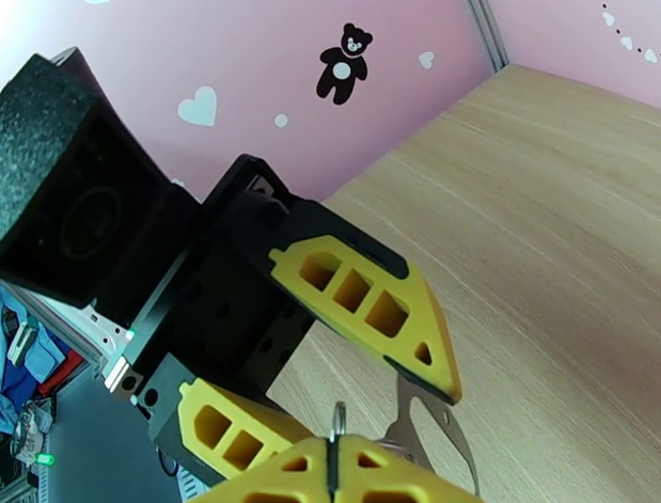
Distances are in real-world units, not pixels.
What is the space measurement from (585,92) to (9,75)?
945mm

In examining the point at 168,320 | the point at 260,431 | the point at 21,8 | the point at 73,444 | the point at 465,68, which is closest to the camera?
the point at 260,431

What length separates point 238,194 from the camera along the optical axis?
0.150 m

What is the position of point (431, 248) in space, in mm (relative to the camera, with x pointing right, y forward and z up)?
(130, 570, 4)

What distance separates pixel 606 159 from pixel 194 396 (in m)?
0.589

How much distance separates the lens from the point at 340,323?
0.408ft

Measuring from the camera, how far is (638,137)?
0.503 metres

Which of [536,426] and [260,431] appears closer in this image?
[260,431]

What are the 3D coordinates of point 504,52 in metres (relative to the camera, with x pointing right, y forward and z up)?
(0.364, 0.819, 0.410)

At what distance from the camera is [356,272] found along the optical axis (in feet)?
0.423

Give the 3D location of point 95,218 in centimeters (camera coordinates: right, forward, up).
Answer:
(-5.7, 9.8, 0.8)

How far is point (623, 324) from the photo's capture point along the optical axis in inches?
14.35

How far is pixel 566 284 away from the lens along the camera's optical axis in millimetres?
431

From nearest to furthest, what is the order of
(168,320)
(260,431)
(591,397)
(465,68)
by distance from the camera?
(260,431)
(168,320)
(591,397)
(465,68)

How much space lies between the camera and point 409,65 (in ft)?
2.568

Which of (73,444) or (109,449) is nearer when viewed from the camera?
(109,449)

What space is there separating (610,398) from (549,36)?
2.083 ft

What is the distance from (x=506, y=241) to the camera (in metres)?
0.514

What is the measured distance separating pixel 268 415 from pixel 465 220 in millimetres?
494

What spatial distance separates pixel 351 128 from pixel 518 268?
435 millimetres

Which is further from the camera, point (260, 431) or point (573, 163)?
point (573, 163)

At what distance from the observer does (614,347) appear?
1.167 ft

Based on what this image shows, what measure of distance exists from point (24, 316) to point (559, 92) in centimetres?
115.6
